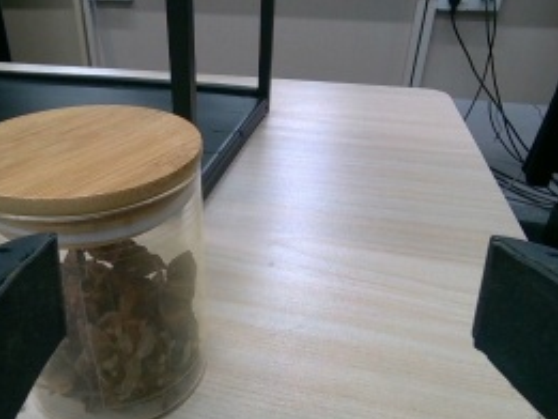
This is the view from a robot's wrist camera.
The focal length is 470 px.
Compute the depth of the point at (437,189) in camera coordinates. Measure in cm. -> 31.0
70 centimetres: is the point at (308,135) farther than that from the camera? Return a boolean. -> False
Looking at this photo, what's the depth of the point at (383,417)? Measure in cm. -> 15.7
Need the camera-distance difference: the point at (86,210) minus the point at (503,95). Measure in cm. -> -150.5
